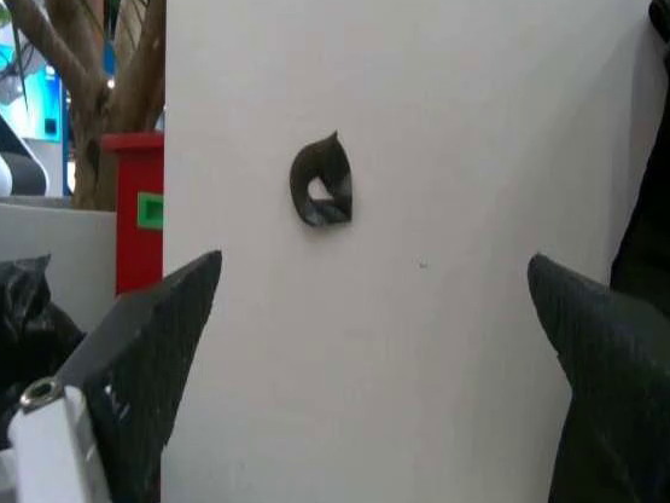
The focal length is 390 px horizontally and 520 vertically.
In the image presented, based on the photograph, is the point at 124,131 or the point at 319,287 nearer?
the point at 319,287

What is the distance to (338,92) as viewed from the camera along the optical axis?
382mm

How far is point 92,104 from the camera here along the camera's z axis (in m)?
0.764

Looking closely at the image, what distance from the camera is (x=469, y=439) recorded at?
38.1 cm

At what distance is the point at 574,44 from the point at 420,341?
24.2 centimetres

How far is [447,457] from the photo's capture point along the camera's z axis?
38.5 centimetres

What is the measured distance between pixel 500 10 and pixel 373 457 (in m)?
0.341

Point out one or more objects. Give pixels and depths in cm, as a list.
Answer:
- little black scrap (321, 180): 39.1 cm

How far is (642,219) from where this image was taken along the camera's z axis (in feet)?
1.085

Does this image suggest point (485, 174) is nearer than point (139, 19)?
Yes

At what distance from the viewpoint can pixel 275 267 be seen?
1.325 feet

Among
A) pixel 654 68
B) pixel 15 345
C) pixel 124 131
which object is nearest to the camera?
pixel 654 68

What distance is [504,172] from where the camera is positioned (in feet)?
1.183

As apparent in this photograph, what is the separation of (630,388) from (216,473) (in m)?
0.431

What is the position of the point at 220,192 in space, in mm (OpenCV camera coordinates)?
(-118, -45, 409)

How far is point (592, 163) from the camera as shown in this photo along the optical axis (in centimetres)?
34.9

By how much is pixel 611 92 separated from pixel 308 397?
0.354 meters

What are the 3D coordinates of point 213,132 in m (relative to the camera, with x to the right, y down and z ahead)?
(-0.124, -0.091, 0.405)
